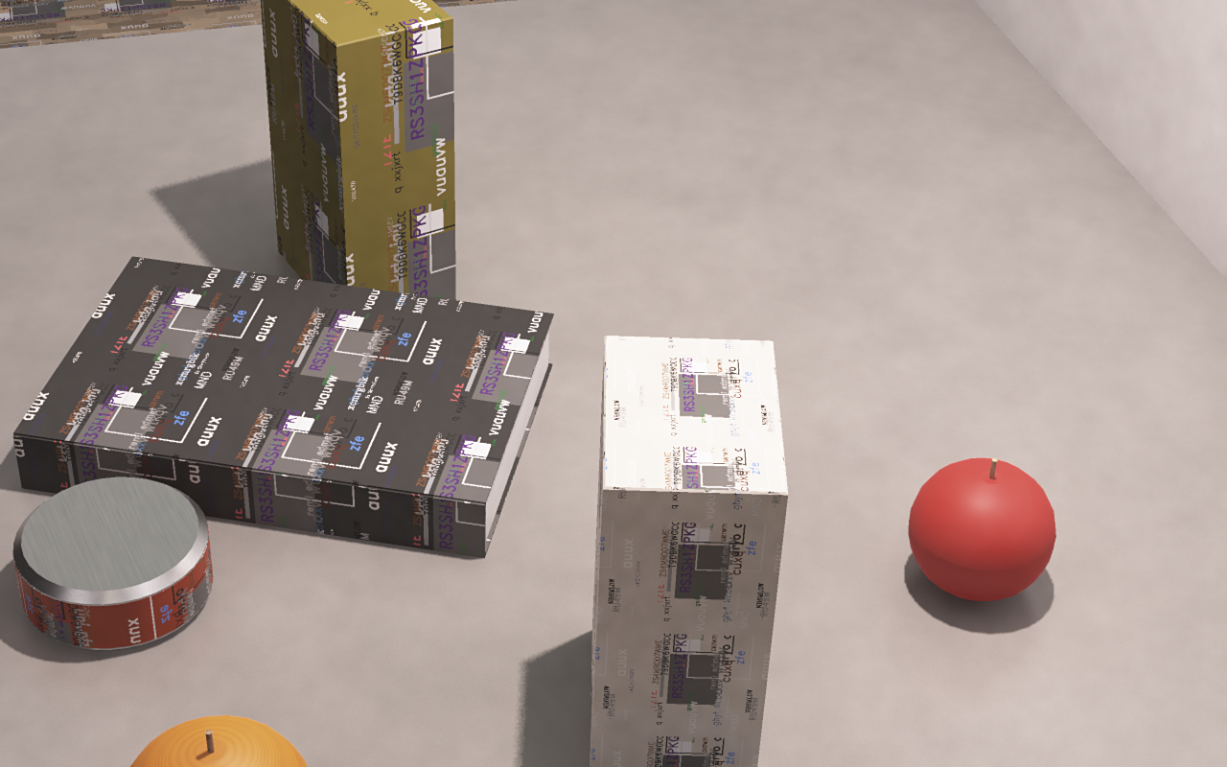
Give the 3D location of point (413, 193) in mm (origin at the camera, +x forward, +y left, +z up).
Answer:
(1088, 103, 98)

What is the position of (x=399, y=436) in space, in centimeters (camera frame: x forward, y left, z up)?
(99.7, 10.2, -2.5)

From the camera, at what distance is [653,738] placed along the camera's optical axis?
847 mm

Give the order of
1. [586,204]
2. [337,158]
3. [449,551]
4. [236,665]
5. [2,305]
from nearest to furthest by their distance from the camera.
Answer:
[236,665]
[449,551]
[337,158]
[2,305]
[586,204]

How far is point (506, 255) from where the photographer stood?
118.4cm

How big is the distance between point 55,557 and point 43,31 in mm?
2233

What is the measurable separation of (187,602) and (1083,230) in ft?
1.911

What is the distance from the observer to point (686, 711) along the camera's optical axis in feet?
2.750

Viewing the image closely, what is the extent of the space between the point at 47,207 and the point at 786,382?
441 millimetres

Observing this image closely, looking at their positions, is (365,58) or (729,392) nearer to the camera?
(729,392)

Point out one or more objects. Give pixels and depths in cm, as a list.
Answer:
- can [113,563]: 91.5 cm
- box [363,141]: 105.4 cm

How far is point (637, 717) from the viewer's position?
0.840 meters

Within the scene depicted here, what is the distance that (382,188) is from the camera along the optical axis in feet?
3.530

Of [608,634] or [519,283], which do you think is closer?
[608,634]

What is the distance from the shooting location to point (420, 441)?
994mm

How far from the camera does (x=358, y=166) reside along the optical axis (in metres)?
1.060

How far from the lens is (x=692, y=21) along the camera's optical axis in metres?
1.422

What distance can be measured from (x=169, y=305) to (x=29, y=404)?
0.280 feet
